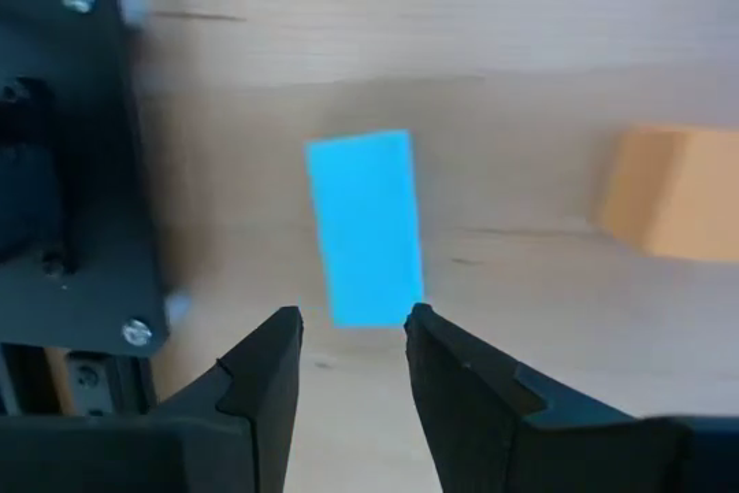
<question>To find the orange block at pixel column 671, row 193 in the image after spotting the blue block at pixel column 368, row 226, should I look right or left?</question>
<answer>Right.</answer>
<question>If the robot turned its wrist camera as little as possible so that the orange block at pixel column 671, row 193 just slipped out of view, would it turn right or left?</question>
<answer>Left.</answer>
